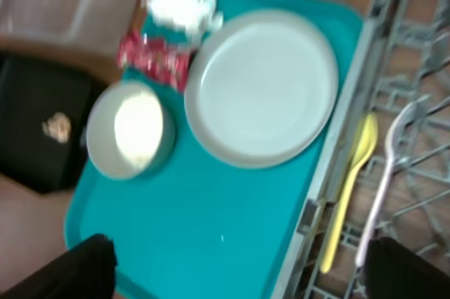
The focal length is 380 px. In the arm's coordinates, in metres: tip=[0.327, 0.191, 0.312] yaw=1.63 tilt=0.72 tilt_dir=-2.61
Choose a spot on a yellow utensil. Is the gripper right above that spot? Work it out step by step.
Yellow utensil: at (362, 148)
Where the gripper would land: (355, 211)
Offset right in the picture ≈ 0.013 m
Offset up in the picture ≈ 0.059 m
Picture right, in the arm's axes = (cos(yaw), sin(yaw)) = (cos(1.63), sin(1.63)) = (-0.059, 0.998)
Picture up, in the arm's axes = (-sin(yaw), cos(yaw)) = (-0.998, -0.059)
Move = offset right · picture right + offset up · picture up = 0.013 · (-0.059, 0.998) + 0.059 · (-0.998, -0.059) = (-0.060, 0.009) m
Goal = tip + move = (0.327, 0.191) + (-0.060, 0.009) = (0.267, 0.200) m
Distance to move = √((-0.060)² + 0.009²) = 0.061 m
Lined up (within 0.02 m)? 0.061 ≥ 0.02, so no
